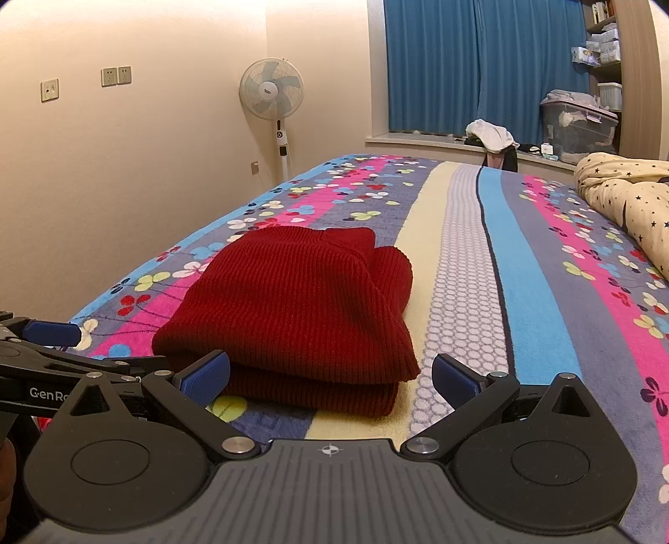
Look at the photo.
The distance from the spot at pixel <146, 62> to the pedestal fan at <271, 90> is 2.8 ft.
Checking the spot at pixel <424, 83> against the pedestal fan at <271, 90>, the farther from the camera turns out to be the spot at pixel <424, 83>.
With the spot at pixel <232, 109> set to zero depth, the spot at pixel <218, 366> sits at -5.4 ft.
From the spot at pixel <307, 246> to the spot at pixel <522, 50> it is 9.1 ft.
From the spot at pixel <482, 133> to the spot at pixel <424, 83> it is 2.7 ft.
